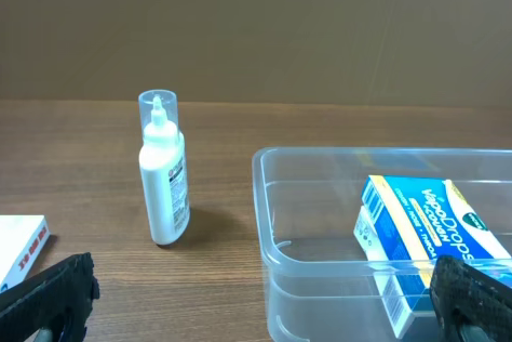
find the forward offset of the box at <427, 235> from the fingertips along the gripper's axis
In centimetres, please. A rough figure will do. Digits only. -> 13
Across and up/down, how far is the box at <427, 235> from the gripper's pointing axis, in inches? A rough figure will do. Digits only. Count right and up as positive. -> 5, -4
